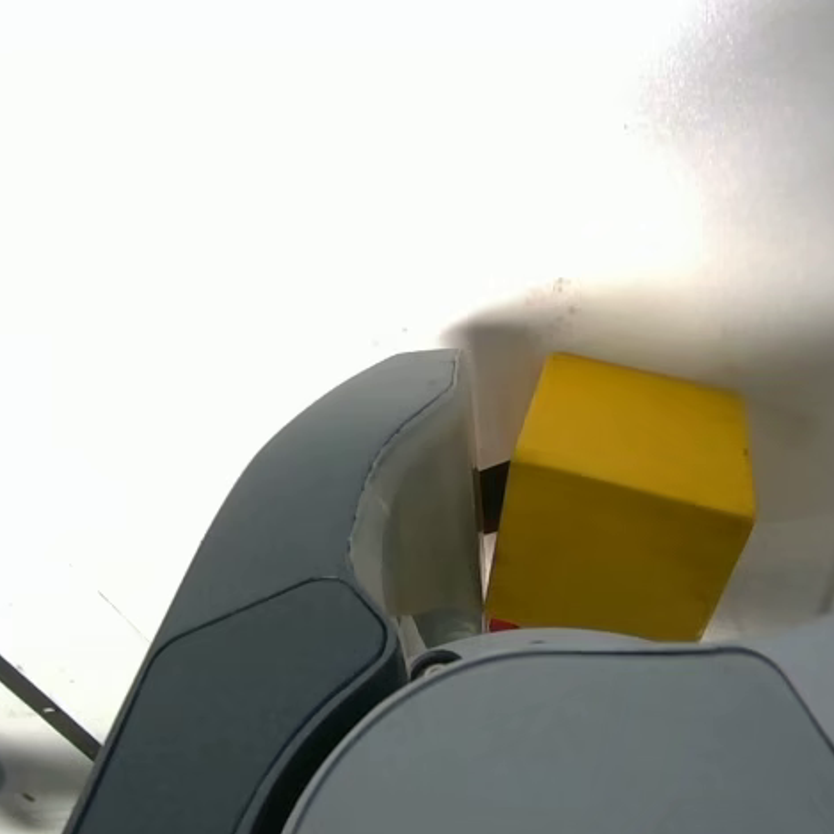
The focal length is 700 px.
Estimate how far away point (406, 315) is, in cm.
15.3
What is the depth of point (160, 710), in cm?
6.4
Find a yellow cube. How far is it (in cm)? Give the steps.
Position in the image: (628, 518)
Endpoints: (507, 482), (749, 531)
Size in pixels = √((749 - 507)² + (531 - 482)²) = 247 px
Physical size ≈ 3.9 cm
Depth = focal length × physical size / size in pixels = 700 × 3.9 / 247 = 11.1 cm
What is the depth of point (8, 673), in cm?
30.3
